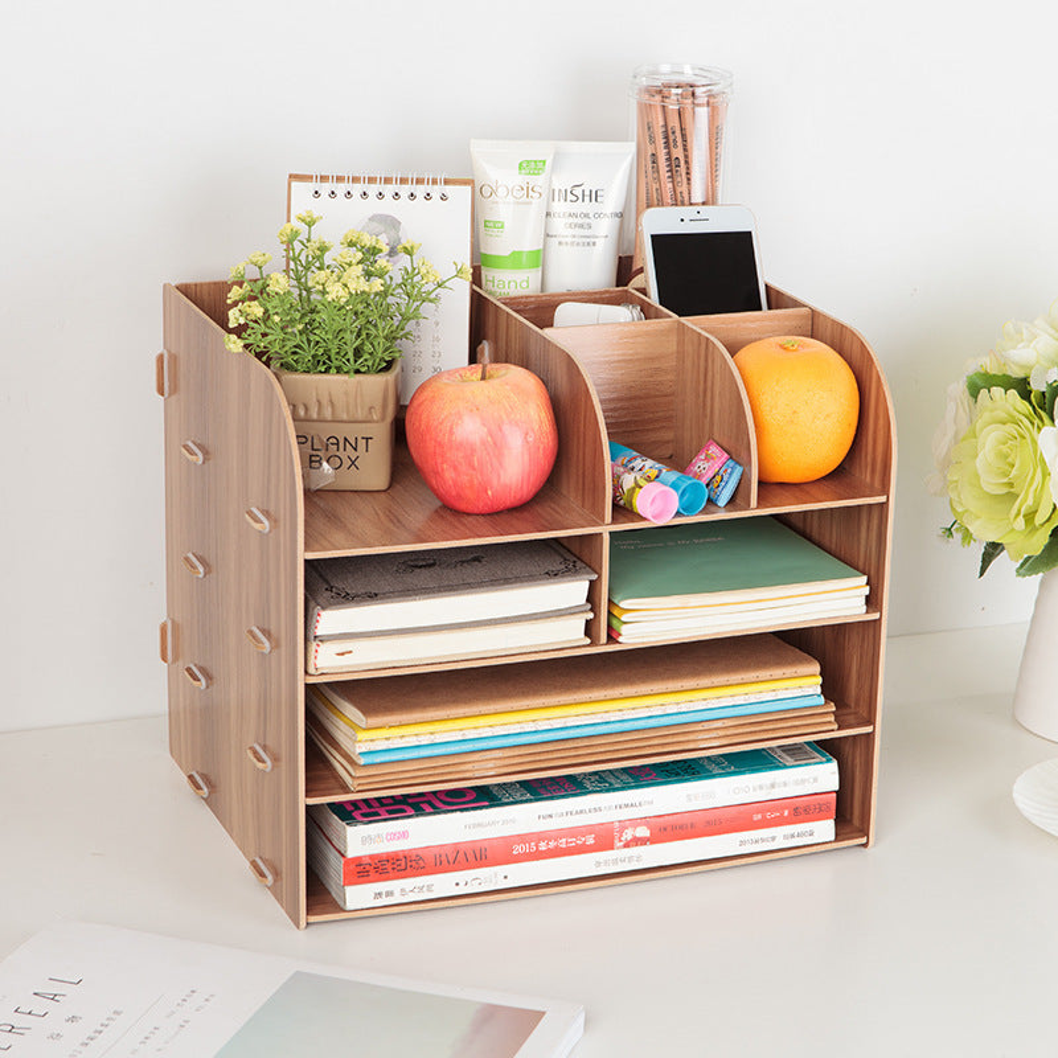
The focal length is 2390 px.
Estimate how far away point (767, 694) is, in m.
1.375
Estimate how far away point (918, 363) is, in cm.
166.4
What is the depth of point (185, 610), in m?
1.448
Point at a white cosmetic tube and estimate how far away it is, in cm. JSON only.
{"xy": [511, 212], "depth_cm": 142.4}
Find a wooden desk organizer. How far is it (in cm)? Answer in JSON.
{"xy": [591, 404], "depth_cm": 127.4}
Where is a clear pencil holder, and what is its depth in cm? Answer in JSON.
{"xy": [679, 134], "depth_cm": 145.7}
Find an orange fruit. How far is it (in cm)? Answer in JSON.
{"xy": [799, 406], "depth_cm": 132.6}
